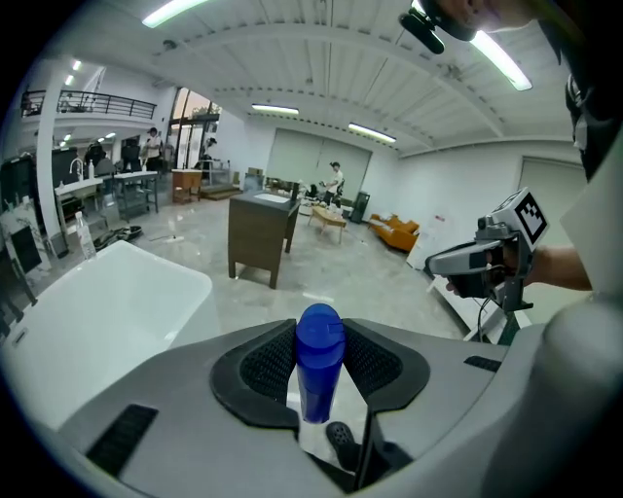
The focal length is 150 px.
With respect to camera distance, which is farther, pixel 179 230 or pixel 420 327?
pixel 179 230

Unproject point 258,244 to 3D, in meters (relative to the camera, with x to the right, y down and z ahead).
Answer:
(-0.470, -0.043, 1.149)

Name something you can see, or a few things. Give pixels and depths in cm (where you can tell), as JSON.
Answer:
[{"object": "dark wooden desk", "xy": [260, 223], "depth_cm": 107.2}, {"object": "bathtub", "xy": [128, 291]}, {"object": "blue bottle", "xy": [318, 362]}]

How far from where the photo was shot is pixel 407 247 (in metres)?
3.218

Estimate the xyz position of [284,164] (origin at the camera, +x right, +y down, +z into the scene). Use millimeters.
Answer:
(-1112, -2992, 4700)

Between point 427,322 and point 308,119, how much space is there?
18.962 ft

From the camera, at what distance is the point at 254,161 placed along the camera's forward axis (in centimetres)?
457.5

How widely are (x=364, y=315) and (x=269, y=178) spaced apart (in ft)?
17.351

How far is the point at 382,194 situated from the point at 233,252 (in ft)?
17.380

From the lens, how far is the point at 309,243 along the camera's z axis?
2494 millimetres

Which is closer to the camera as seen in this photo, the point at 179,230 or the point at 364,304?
the point at 364,304

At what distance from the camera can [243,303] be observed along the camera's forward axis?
43.04 inches

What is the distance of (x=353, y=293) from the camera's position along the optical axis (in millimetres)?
1594

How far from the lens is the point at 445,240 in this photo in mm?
2325

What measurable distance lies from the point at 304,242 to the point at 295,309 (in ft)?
4.660

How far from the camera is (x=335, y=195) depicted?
4159 millimetres

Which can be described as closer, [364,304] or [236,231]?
[236,231]

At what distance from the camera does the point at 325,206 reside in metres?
2.966
